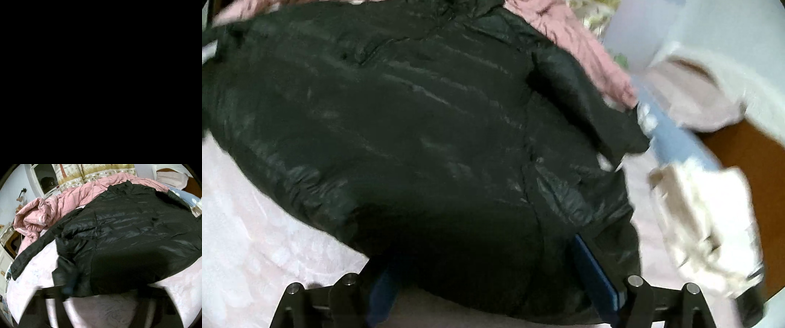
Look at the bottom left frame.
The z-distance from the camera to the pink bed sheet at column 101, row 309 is 8.2 centimetres.
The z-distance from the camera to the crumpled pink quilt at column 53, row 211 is 36.8 centimetres.
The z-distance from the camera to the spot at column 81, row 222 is 17.5 centimetres.
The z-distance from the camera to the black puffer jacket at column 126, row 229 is 15.1 centimetres.
